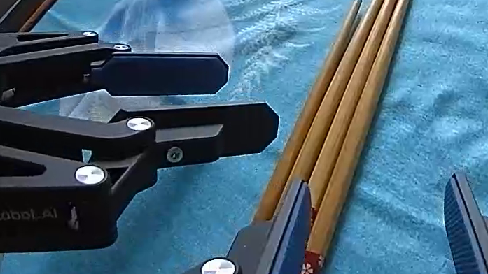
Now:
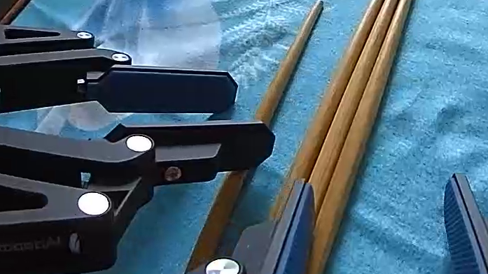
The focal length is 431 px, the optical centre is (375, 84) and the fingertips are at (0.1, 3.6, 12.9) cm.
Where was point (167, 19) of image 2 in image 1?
[182, 24]
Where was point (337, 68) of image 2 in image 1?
[342, 61]
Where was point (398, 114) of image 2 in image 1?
[398, 101]
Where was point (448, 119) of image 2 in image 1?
[444, 103]
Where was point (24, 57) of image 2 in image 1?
[35, 54]
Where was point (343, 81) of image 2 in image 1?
[347, 73]
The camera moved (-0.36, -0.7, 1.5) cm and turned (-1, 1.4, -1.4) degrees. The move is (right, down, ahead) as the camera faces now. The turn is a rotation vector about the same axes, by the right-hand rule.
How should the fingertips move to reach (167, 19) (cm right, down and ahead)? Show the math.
Same point in image 1: (182, 24)
Lens distortion: too large to triangulate
Depth ≈ 21.8 cm
Right of the camera ≈ -11.6 cm
Down from the camera ≈ -3.6 cm
Offset = (right, down, depth) - fingertips = (-11.6, -3.6, 21.8) - (0.1, 3.6, 12.9) = (-11.7, -7.2, 8.9) cm
Is that point where the fingertips would close? no
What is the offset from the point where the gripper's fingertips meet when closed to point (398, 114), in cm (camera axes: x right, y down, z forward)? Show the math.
Same point in image 1: (398, 101)
Lens distortion: small
Corrected for the turn = (398, 101) rotated by (1, -1.4, 1.4) degrees = (387, 94)
Disparity in y = 94 - 114 = -20 px
Pixels from centre = 94 - 84 = 10 px
Depth = (focal length * move down - pixels from centre * move ahead) / disparity = (431 * (-0.7) - 10 * 1.5) / (-20) = (-301.7 - 15) / (-20) = -316.7 / (-20) = 15.8 cm
Right of the camera = (x - centre x) * depth / focal length = (398 - 375) * 15.8 / 431 = 0.8 cm
Down from the camera = (y - centre y) * depth / focal length = (114 - 84) * 15.8 / 431 = 1.1 cm
Offset = (right, down, depth) - fingertips = (0.8, 1.1, 15.8) - (0.1, 3.6, 12.9) = (0.7, -2.5, 2.9) cm
Is that point where the fingertips would close? no
